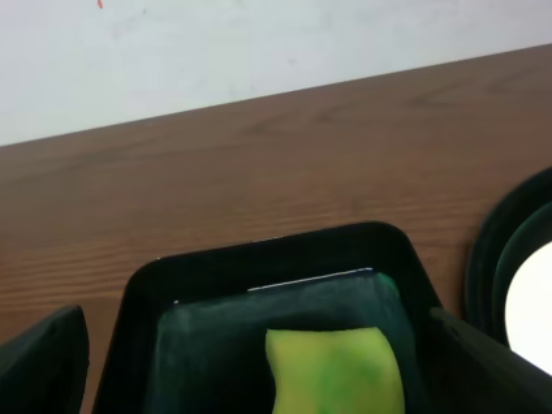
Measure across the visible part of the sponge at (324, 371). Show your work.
True size ~ 6.5 cm
Edge pixels: (273, 374), (398, 369)
Apparent size = sqrt((398 - 273)**2 + (374 - 369)**2) = 125 px
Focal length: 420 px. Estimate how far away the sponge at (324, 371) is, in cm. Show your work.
Distance from the camera = focal length * true size / apparent size = 420 * 6.5 / 125 = 21.8 cm
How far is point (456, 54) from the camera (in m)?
0.570
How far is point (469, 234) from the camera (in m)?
0.320
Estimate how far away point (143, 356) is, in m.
0.285
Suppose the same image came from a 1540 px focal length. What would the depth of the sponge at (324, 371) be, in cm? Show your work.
Distance from the camera = focal length * true size / apparent size = 1540 * 6.5 / 125 = 80.1 cm
